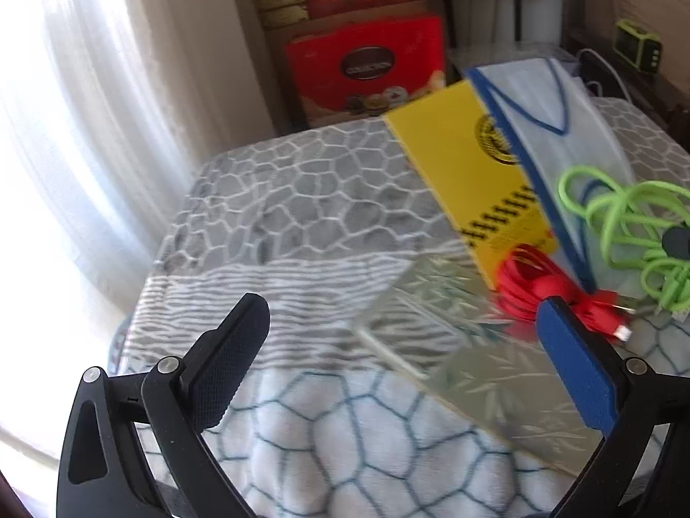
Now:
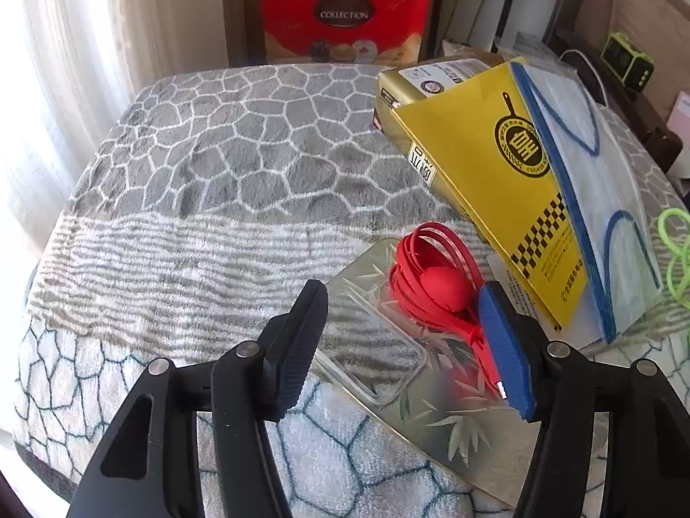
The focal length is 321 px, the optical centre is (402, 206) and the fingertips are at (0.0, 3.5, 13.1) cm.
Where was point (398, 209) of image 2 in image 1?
[436, 231]
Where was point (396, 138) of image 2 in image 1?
[415, 169]
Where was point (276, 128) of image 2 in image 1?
[328, 182]
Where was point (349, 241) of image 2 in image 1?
[399, 262]
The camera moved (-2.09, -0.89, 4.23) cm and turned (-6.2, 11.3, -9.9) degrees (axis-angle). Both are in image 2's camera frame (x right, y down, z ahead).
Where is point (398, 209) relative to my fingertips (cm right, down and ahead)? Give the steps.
In image 1: (436, 231)
Lens distortion: small
With the camera's turn undone = (436, 231) rotated by (6.2, -11.3, 9.9) degrees = (371, 196)
Parallax in x = 371 - 398 = -27 px
Pixels from centre = 371 - 402 = -31 px
Depth = (focal length × move right - pixels from centre × move ahead) / parallax = (321 × (-2.09) - (-31) × 4.23) / (-27) = (-670.89 - (-131.13)) / (-27) = -539.76 / (-27) = 20.0 cm
Right of the camera = (x - centre x) × depth / focal length = (398 - 402) × 20.0 / 321 = -0.2 cm
Down from the camera = (y - centre y) × depth / focal length = (209 - 206) × 20.0 / 321 = 0.2 cm
Offset = (right, down, depth) - fingertips = (-0.2, 0.2, 20.0) - (0.0, 3.5, 13.1) = (-0.2, -3.3, 6.9) cm
If I closed now, would that point be between the fingertips? no
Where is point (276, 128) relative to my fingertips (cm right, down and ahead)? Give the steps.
In image 1: (328, 182)
Lens distortion: too large to triangulate
Estimated depth ≈ 22.8 cm
Right of the camera ≈ -9.6 cm
Down from the camera ≈ -6.0 cm
Offset = (right, down, depth) - fingertips = (-9.6, -6.0, 22.8) - (0.0, 3.5, 13.1) = (-9.6, -9.5, 9.7) cm
If I closed now, would that point be between the fingertips? no
